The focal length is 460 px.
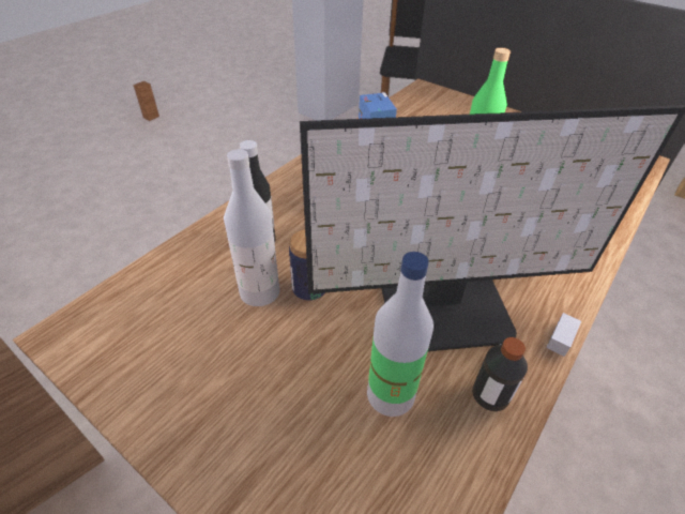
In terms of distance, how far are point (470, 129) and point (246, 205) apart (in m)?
0.344

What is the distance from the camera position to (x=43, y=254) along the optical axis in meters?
2.169

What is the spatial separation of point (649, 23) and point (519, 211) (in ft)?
2.608

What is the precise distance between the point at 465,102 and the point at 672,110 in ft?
2.965

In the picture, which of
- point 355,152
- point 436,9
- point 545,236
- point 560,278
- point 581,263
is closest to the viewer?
point 355,152

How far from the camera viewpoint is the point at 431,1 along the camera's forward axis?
1.397 metres

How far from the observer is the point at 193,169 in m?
2.682

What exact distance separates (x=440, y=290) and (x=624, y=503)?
3.859ft

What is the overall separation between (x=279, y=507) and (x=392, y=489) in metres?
0.153

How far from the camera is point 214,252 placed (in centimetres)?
95.5

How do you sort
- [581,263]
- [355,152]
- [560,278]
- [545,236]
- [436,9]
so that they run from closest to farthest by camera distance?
[355,152], [545,236], [581,263], [560,278], [436,9]

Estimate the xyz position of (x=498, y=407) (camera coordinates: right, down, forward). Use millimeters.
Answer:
(239, 230, 707)

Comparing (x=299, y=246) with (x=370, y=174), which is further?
(x=299, y=246)

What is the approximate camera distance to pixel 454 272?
0.776m

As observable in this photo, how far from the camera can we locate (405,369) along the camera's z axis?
2.016 ft

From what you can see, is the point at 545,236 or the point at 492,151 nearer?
the point at 492,151

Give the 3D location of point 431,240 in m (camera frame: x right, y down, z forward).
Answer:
(0.139, -0.026, 0.716)

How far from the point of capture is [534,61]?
1.312 m

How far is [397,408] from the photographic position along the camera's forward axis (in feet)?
2.265

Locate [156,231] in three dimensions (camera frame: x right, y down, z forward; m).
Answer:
(-0.924, -0.125, 2.296)

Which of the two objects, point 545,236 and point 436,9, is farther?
point 436,9

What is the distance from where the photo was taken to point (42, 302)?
77.35 inches

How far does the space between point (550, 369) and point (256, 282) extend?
1.708ft
